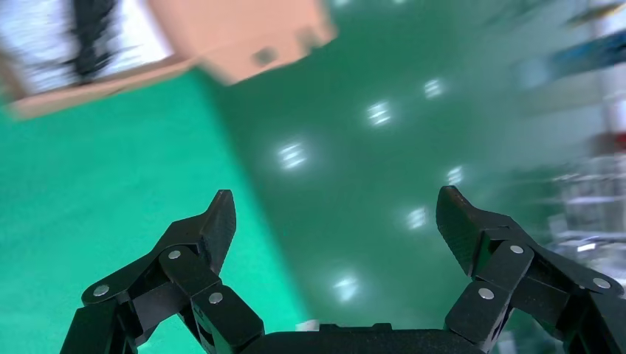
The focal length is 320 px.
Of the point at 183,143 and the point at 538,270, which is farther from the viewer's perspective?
the point at 183,143

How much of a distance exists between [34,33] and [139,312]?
0.401 meters

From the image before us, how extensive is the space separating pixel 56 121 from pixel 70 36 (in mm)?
98

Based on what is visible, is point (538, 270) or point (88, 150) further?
point (88, 150)

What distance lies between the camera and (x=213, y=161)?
475 millimetres

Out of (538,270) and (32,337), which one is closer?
(538,270)

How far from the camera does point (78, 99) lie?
366 mm

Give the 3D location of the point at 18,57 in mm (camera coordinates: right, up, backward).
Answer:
(-306, 128, -330)

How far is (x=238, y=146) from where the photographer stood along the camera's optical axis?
19.90 inches

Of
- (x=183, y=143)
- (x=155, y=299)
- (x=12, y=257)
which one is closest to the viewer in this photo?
(x=155, y=299)

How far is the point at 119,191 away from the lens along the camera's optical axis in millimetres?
389

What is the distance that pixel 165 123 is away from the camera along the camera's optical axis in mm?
432

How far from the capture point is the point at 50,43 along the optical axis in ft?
1.140

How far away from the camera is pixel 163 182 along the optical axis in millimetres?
424

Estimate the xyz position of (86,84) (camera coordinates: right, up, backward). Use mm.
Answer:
(-264, 111, -369)

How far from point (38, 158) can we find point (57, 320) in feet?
0.571

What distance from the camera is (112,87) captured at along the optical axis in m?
0.386

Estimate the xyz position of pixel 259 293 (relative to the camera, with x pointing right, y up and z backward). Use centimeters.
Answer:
(-8.8, -17.9, -50.8)

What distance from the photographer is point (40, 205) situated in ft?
1.106

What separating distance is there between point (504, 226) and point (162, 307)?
11.8 centimetres

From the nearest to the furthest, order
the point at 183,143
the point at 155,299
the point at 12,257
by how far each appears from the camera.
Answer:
1. the point at 155,299
2. the point at 12,257
3. the point at 183,143

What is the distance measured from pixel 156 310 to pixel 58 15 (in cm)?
41.3

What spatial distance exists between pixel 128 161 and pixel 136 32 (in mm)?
163
